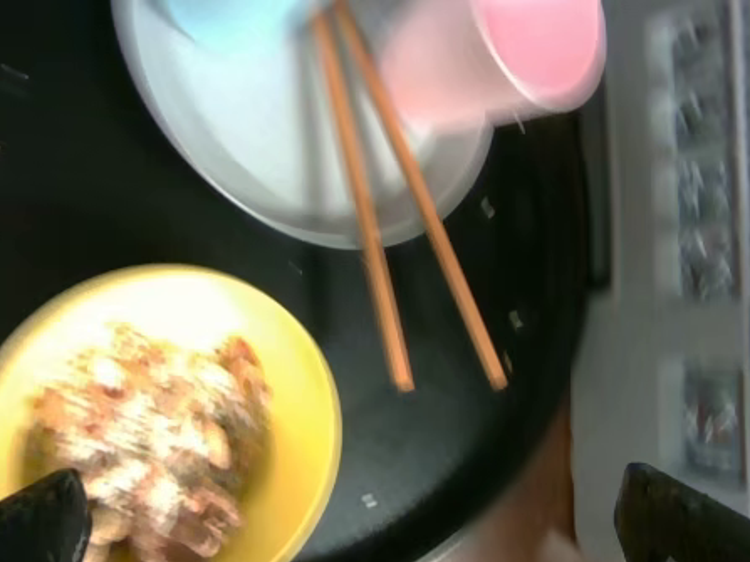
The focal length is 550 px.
Prompt: Where along the depth axis is the yellow bowl at (4, 403), counting from the camera in cm?
Response: About 17.3 cm from the camera.

Prompt: Identify whether the yellow bowl at (4, 403) is left or right of the gripper in the image.
Response: The yellow bowl at (4, 403)? left.

